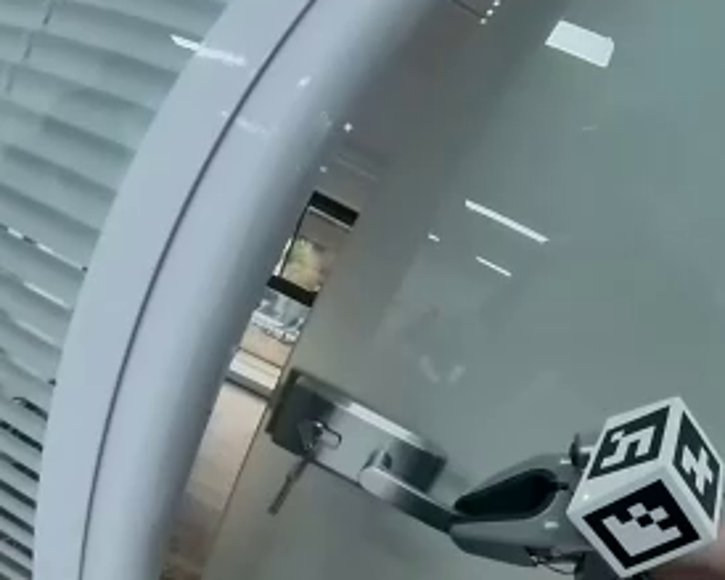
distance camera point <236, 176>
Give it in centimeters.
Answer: 17.9
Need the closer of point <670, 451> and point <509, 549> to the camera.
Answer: point <670, 451>
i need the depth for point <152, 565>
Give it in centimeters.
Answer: 19.2
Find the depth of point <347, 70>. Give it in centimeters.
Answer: 19.0
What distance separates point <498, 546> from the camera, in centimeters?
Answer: 23.6
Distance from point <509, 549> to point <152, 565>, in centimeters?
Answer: 24.1
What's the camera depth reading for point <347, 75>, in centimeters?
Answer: 19.1
